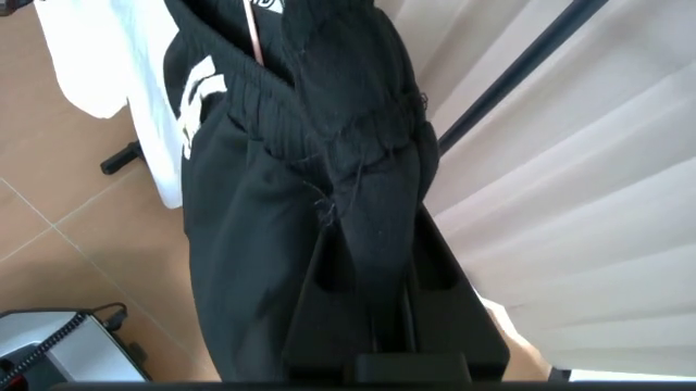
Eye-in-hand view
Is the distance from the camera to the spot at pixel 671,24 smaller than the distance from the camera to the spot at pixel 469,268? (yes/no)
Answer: Yes.
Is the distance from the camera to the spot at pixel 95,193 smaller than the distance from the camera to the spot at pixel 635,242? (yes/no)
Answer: No.
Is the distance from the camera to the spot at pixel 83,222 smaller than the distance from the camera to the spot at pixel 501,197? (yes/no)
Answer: No.
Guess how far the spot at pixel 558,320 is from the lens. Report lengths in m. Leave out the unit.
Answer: 1.094
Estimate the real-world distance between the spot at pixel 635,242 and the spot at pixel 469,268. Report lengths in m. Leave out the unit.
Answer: 0.526
